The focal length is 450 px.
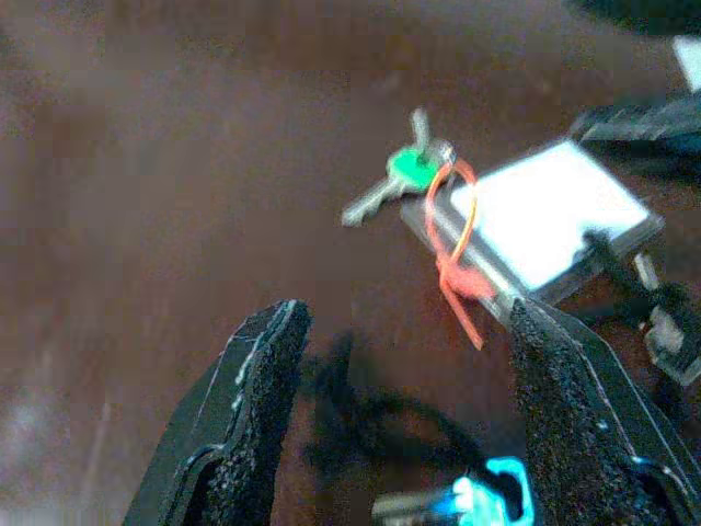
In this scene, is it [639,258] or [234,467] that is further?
[639,258]

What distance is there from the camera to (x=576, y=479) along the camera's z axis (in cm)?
7.3

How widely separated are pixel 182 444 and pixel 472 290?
10.1 centimetres

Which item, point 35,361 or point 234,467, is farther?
point 35,361

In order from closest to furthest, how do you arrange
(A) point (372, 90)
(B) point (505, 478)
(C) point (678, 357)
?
(B) point (505, 478) → (C) point (678, 357) → (A) point (372, 90)

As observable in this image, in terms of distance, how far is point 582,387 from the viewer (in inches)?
3.00

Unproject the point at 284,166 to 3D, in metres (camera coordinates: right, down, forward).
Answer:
(-0.027, -0.036, 0.168)

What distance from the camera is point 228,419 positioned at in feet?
0.234

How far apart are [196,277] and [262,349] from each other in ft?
0.205

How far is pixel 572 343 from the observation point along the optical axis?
0.085 meters

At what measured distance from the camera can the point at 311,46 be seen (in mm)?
209

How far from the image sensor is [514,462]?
0.390 feet

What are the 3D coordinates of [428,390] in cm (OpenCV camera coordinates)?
(2.1, 3.7, 12.8)

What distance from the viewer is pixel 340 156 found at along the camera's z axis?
0.570ft

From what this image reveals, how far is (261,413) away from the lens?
7.9 centimetres

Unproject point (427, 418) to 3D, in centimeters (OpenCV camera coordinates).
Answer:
(2.0, 4.4, 12.5)

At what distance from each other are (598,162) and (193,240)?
160 millimetres

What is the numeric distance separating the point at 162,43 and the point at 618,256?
20.6cm

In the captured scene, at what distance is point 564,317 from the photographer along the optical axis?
0.315ft

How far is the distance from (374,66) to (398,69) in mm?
11

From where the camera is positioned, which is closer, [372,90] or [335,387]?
[335,387]

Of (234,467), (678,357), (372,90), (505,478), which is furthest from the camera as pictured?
(372,90)

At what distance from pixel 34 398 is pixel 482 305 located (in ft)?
0.425
